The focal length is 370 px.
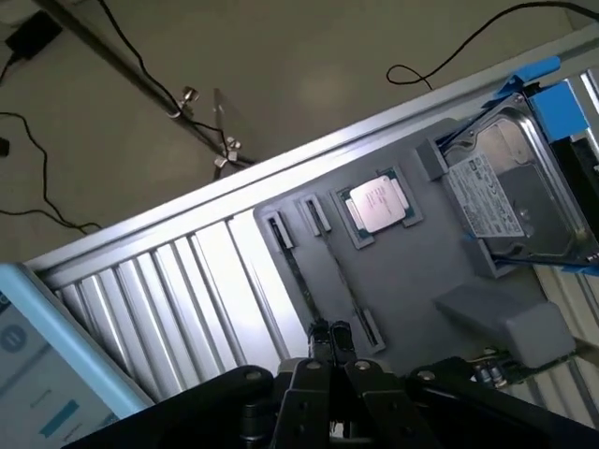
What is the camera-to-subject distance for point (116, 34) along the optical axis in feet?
4.105

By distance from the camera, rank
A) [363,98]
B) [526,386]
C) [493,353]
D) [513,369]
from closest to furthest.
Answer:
1. [513,369]
2. [493,353]
3. [526,386]
4. [363,98]

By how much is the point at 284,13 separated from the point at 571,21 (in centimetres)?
94.3

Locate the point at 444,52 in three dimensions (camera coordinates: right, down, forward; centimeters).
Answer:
(47.6, -57.7, 119.8)

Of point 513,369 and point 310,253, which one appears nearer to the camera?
point 513,369

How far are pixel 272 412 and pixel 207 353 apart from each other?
26.2 cm

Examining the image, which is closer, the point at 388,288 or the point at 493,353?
the point at 493,353

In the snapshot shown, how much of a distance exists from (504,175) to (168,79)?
1.247 m

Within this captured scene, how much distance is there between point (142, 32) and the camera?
125.2cm

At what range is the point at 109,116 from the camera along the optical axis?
1.231 metres

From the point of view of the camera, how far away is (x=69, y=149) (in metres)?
1.232

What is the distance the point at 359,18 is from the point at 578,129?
4.043 feet

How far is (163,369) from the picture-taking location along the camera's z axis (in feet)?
1.119

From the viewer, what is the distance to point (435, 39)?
3.946 ft

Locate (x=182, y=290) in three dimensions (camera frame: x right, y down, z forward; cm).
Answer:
(-10.8, 5.8, 34.5)

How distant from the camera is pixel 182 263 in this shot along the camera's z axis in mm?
347

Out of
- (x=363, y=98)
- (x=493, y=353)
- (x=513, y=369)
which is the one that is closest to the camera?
(x=513, y=369)

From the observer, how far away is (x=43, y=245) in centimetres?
121.7

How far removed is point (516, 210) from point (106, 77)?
4.525ft

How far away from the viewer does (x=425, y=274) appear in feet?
1.079

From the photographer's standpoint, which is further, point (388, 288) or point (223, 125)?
point (223, 125)

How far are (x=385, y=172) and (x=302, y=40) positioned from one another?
107.3 centimetres

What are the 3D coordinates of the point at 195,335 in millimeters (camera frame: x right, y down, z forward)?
(-96, 99, 342)
